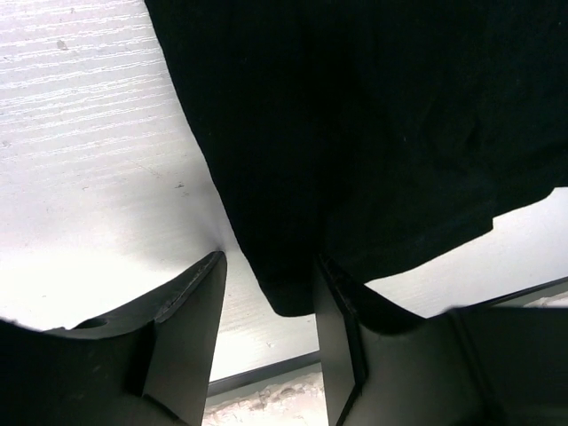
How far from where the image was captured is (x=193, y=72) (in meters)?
0.106

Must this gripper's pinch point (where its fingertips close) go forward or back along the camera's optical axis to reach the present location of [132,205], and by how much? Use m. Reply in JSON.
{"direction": "back", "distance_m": 0.022}

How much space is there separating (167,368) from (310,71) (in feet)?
0.322

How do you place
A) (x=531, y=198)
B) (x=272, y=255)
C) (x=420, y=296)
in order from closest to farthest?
1. (x=272, y=255)
2. (x=531, y=198)
3. (x=420, y=296)

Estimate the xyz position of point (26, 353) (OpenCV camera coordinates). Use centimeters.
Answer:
(-2.9, 1.5, 3.9)

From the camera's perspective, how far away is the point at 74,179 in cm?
11.8

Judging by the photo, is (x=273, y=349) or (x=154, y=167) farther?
(x=273, y=349)

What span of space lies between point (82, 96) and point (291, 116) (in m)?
0.067

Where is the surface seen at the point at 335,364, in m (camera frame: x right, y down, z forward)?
(0.013, 0.035, 0.084)

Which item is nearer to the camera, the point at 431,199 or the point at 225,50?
the point at 225,50

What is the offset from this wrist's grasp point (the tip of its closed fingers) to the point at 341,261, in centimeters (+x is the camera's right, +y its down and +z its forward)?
(3.4, 0.3, 1.5)

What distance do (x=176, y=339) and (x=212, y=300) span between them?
0.138 ft

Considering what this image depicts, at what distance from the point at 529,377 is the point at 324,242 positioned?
12.6 cm

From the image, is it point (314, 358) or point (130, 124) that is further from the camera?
point (314, 358)

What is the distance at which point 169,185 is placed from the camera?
12.7 cm

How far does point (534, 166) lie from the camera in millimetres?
162

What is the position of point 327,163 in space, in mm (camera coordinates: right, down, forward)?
(19, -22, 136)

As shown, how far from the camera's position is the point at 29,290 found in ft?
0.445

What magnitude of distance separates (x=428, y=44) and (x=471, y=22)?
17 mm

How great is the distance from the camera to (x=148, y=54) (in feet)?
0.340

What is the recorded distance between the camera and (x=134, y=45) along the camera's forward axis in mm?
102

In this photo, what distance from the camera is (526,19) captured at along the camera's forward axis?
12.4 centimetres

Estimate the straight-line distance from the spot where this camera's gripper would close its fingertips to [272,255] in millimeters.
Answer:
3

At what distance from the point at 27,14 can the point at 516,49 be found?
162mm

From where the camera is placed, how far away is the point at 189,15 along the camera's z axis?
0.098m

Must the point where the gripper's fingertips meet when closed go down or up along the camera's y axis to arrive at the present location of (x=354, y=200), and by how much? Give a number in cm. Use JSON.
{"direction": "up", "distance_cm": 2.5}

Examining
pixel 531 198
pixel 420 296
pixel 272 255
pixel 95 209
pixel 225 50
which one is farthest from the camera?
pixel 420 296
